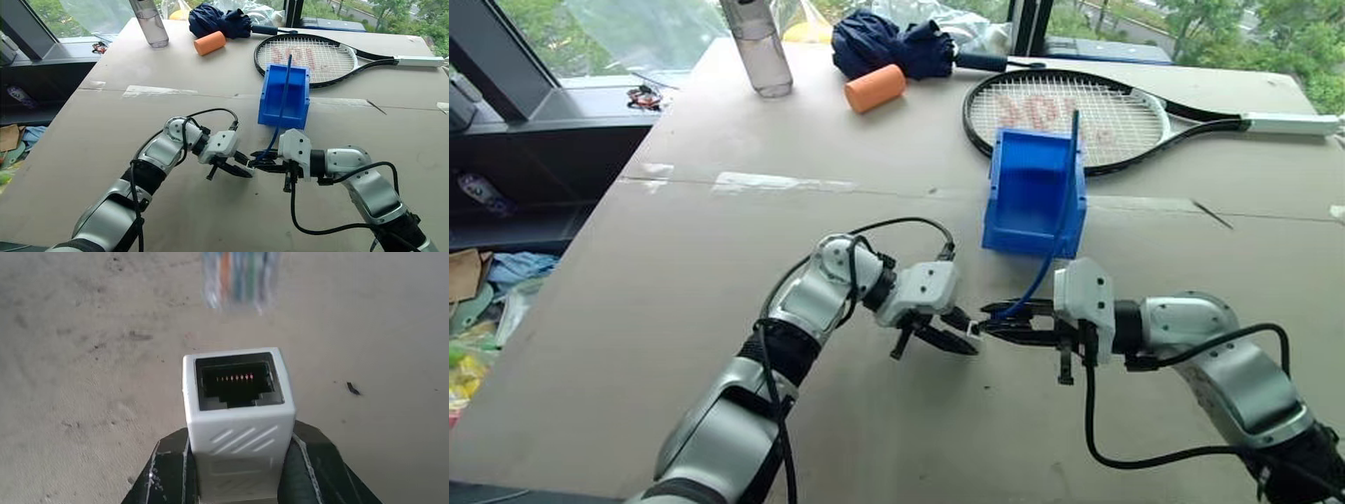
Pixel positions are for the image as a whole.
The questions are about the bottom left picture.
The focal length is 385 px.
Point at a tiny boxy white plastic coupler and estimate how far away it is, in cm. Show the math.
Location: (237, 423)
Edge pixels: (188, 430), (295, 420)
Apparent size = √((295 - 188)² + (430 - 420)²) = 107 px
Actual size ≈ 2.1 cm
Depth = focal length · actual size / apparent size = 385 · 2.1 / 107 = 7.6 cm
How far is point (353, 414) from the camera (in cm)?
10.9
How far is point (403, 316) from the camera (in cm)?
12.9
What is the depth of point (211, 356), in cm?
8.2
